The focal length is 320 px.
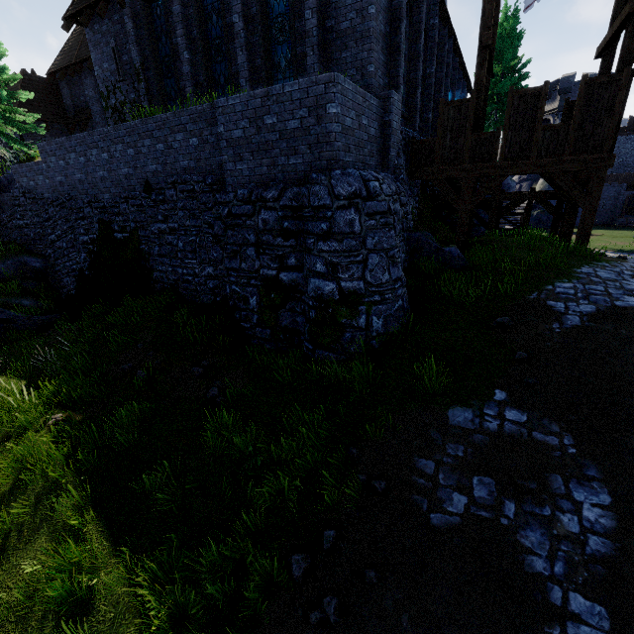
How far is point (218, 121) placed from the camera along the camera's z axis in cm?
845

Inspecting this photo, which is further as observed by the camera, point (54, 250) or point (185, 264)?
point (54, 250)

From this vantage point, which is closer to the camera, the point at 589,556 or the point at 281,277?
the point at 589,556

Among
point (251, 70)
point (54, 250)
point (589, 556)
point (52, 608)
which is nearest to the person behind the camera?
point (589, 556)

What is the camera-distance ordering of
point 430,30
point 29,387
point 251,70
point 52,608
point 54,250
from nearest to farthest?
point 52,608
point 29,387
point 251,70
point 54,250
point 430,30

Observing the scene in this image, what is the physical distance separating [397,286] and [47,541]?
7.79 metres

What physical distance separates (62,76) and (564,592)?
32.8 metres

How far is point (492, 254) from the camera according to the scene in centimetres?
1074

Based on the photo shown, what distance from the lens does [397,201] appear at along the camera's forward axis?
9406mm

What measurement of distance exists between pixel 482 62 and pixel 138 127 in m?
11.4

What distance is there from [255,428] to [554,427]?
4.99 metres

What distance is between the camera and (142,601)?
4090 millimetres

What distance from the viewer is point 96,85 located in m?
20.7

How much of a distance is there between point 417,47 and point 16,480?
62.3 feet

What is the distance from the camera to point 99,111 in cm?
2108

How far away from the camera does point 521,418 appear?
5.21m

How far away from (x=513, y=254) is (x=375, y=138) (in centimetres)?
537

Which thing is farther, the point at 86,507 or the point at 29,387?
the point at 29,387

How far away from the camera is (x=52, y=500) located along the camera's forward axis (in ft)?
16.7

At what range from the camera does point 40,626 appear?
13.4 ft

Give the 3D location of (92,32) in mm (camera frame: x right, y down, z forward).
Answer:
(-10943, -13891, 15461)

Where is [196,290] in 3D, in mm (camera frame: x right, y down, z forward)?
(-3948, -861, 10398)

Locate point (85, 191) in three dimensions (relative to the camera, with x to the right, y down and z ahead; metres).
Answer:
(-9.12, -4.94, 12.50)
